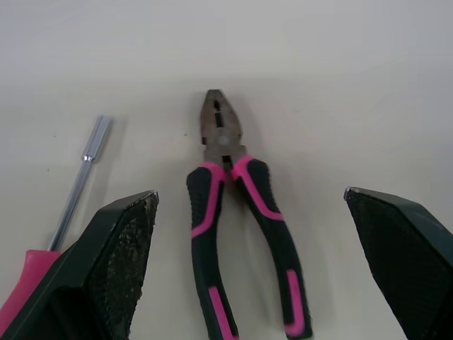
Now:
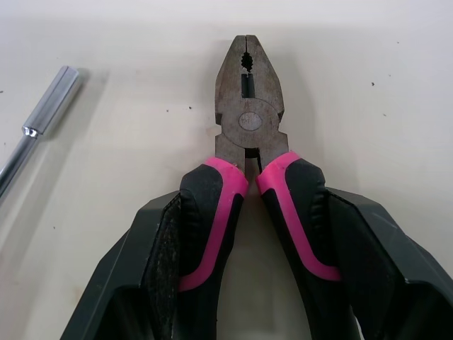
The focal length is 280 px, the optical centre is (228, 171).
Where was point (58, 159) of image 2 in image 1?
[104, 174]
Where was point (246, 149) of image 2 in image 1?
[223, 156]
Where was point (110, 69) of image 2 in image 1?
[127, 115]
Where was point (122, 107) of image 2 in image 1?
[140, 138]
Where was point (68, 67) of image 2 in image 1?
[103, 115]
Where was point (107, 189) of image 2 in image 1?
[141, 188]
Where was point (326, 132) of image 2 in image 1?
[270, 141]
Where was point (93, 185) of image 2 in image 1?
[131, 187]
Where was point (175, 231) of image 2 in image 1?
on the gripper
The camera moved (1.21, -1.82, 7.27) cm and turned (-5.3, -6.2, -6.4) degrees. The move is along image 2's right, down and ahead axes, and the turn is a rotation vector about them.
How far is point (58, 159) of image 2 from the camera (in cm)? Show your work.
Same point in image 1: (104, 174)
Lens distortion: small
Without the rotation = (104, 174) rotated by (5.3, 6.2, 6.4) degrees = (140, 137)
Disparity in x = 140 − 58 = 82 px
Pixels from centre = 140 − 228 = -88 px
Depth = (focal length × move right − pixels from centre × move ahead) / disparity = (280 × 1.21 − (-88) × 7.27) / 82 = (338.8 − (-639.76)) / 82 = 978.56 / 82 = 11.9 cm
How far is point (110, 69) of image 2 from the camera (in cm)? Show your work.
Same point in image 1: (127, 115)
Lens distortion: small
Without the rotation = (127, 115) rotated by (5.3, 6.2, 6.4) degrees = (166, 80)
Disparity in x = 166 − 110 = 56 px
Pixels from centre = 166 − 228 = -62 px
Depth = (focal length × move right − pixels from centre × move ahead) / disparity = (280 × 1.21 − (-62) × 7.27) / 56 = (338.8 − (-450.74)) / 56 = 789.54 / 56 = 14.1 cm
